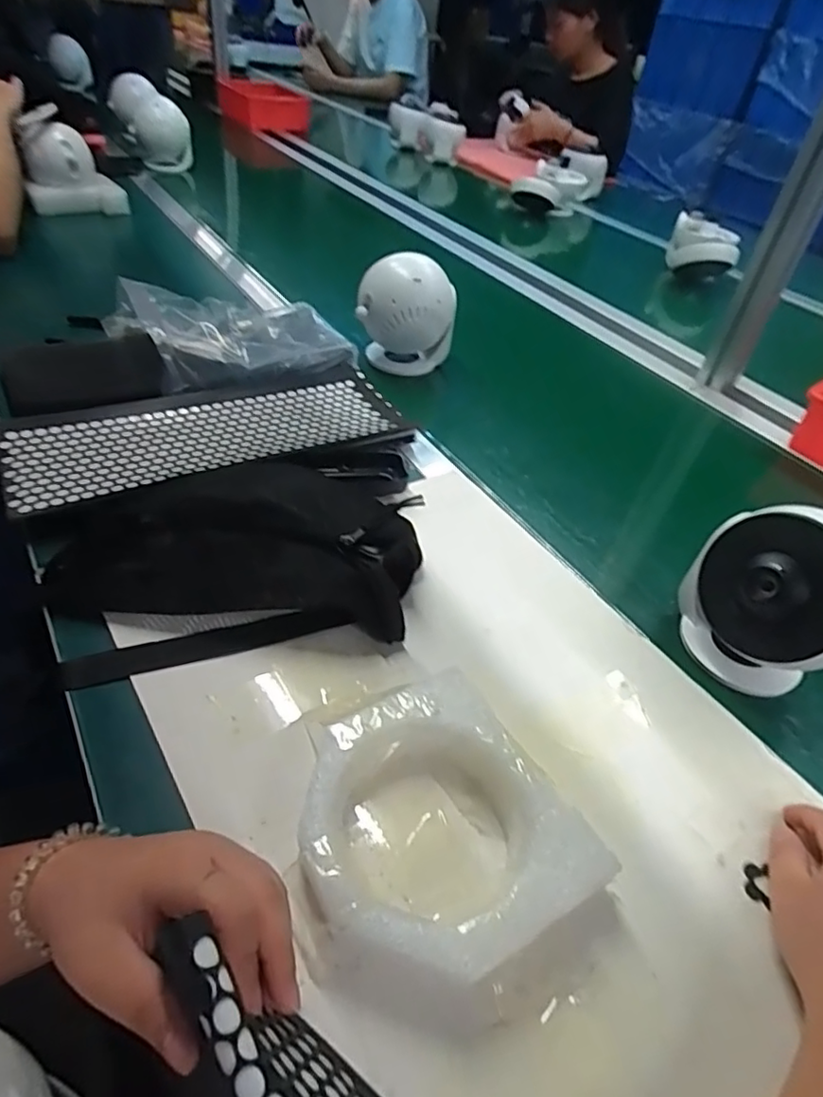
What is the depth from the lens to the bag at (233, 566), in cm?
46.8
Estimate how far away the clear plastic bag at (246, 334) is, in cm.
72.2
